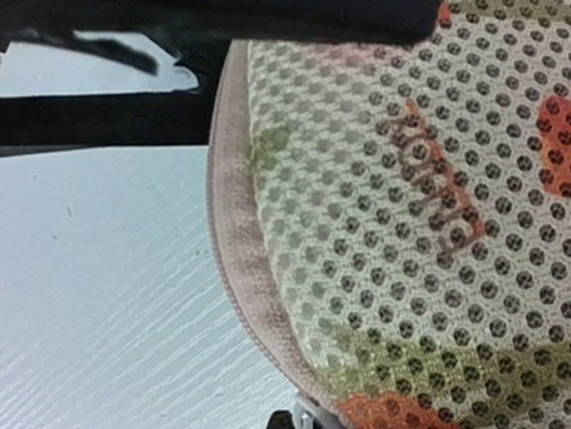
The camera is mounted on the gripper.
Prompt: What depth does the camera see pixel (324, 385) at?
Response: 7.0 centimeters.

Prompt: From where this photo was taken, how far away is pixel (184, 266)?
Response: 16.1 centimeters.

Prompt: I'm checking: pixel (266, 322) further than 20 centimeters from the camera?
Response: No.

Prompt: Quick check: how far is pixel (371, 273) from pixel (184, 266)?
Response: 10.3 centimeters.

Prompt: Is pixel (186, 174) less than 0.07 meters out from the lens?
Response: No.

